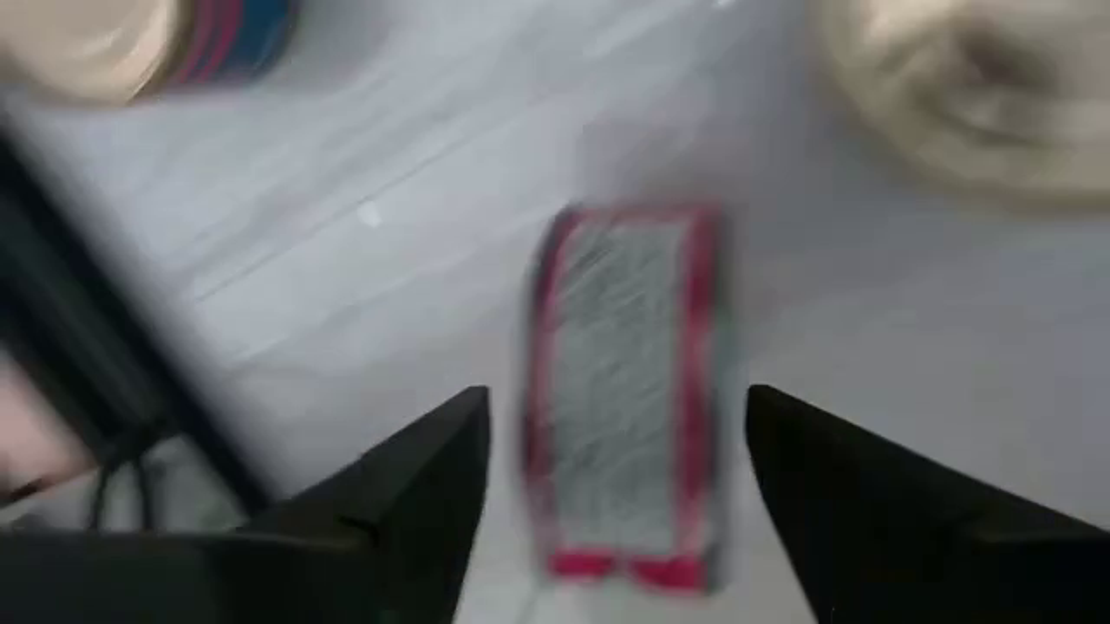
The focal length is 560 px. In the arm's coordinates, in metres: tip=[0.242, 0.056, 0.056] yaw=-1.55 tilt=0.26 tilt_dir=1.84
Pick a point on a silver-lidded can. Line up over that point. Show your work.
Silver-lidded can: at (110, 51)
Where the gripper would land: (650, 296)
Error right in the image ≈ -0.132 m
Error up in the image ≈ 0.068 m
Image right, in the arm's axes = (cos(yaw), sin(yaw)) = (cos(-1.55), sin(-1.55)) = (0.021, -1.000)
Image up, in the arm's axes = (-sin(yaw), cos(yaw)) = (1.000, 0.021)
Move = error right · image right + error up · image up = -0.132 · (0.021, -1.000) + 0.068 · (1.000, 0.021) = (0.065, 0.133) m
New position = tip + move = (0.242, 0.056) + (0.065, 0.133) = (0.307, 0.189) m
Distance to move = √(0.065² + 0.133²) = 0.148 m
Lined up to begin with (within 0.02 m)? 0.148 ≥ 0.02, so no
